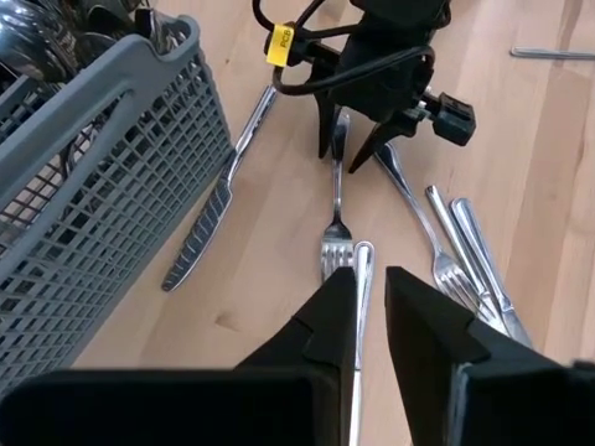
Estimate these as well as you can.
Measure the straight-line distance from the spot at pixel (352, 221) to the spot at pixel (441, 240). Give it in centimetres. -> Looks like 8.6 centimetres.
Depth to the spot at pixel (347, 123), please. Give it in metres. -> I'd estimate 0.400 metres.
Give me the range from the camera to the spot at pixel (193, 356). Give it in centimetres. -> That's 34.3 centimetres.
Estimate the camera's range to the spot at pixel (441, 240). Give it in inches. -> The camera is 14.5 inches from the spot at pixel (441, 240).
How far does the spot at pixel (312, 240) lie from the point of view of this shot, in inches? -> It's about 14.5 inches away.
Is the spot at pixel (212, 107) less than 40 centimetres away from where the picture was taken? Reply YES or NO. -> YES
